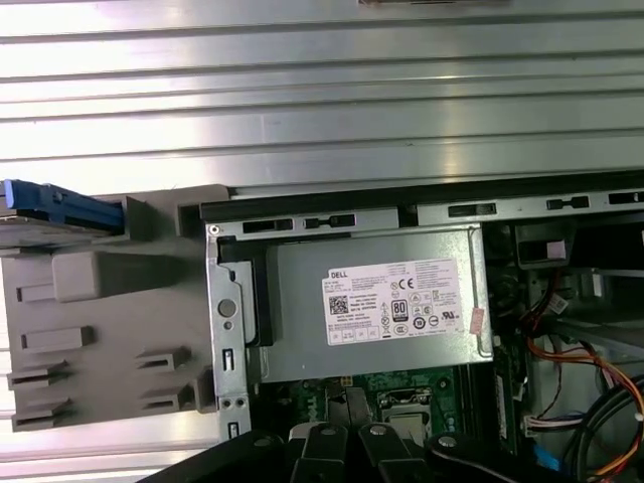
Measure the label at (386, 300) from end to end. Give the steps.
True size ~ 7.6 cm
Endpoints: (325, 307), (459, 294)
Apparent size = sqrt((459 - 325)**2 + (307 - 294)**2) = 135 px
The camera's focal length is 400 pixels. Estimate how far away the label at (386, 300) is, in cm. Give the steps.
Depth = focal length * true size / apparent size = 400 * 7.6 / 135 = 22.5 cm
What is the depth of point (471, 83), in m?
0.391
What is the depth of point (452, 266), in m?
0.225
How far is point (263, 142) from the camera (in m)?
0.384
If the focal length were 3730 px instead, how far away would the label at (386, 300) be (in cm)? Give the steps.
Depth = focal length * true size / apparent size = 3730 * 7.6 / 135 = 210.0 cm
